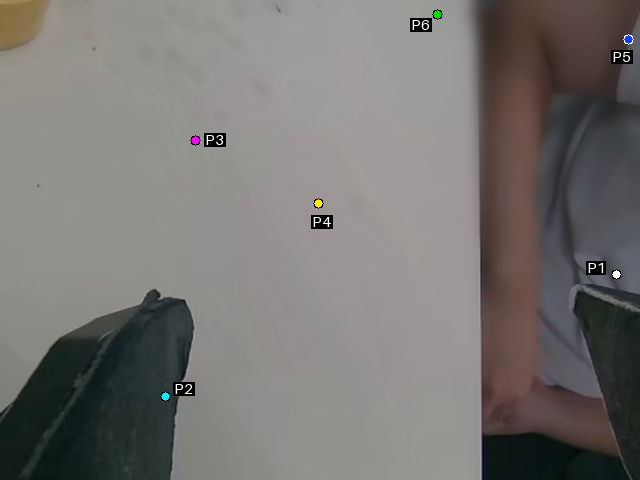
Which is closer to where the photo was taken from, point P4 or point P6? point P4
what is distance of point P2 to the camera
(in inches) 3.4in
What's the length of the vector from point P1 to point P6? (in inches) 11.9in
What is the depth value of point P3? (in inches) 7.3in
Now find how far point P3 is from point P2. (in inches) 4.6in
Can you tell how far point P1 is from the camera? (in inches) 19.8in
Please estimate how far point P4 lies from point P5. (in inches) 13.4in
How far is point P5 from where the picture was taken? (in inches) 16.3in
